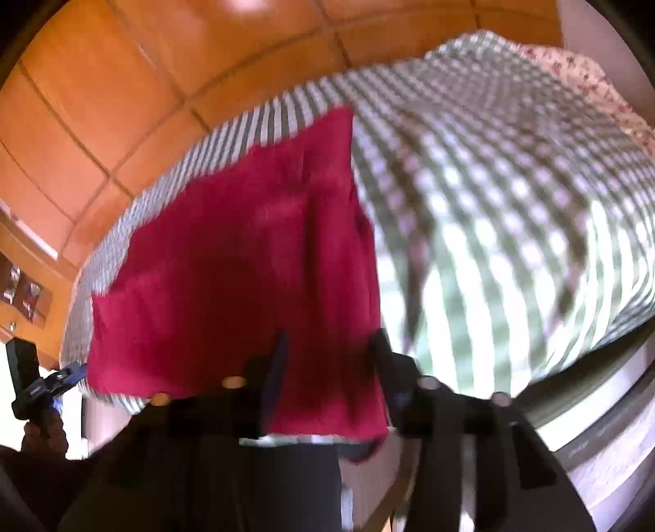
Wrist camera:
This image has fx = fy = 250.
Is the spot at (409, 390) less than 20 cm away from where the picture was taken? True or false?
true
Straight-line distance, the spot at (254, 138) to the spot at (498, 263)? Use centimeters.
45.3 cm
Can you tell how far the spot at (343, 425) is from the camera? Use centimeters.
12.9 cm
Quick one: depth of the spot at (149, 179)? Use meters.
0.632 m
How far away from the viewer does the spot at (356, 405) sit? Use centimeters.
13.1 cm
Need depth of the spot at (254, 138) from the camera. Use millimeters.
418 mm
